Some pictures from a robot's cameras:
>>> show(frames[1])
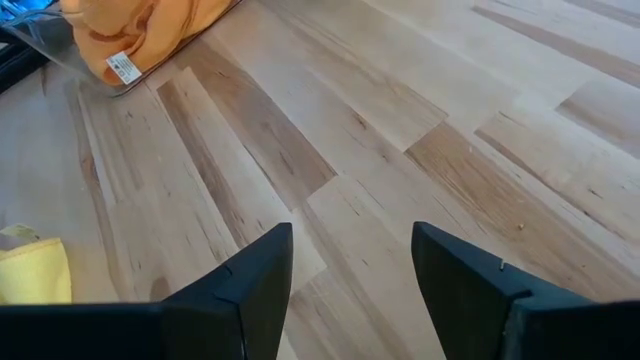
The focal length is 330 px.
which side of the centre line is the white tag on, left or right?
left
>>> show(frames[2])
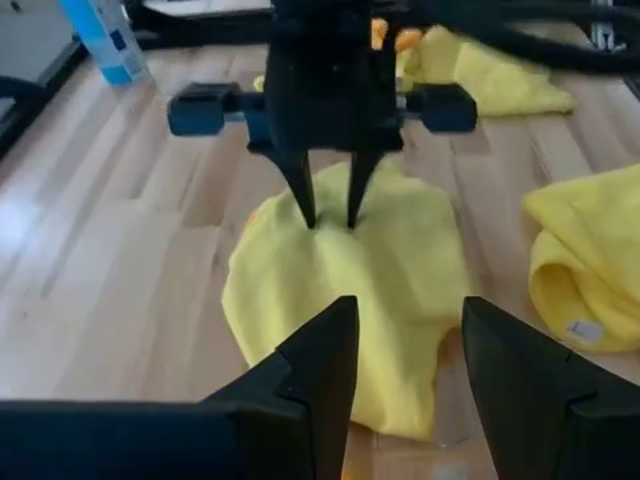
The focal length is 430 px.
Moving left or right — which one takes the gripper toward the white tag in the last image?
right
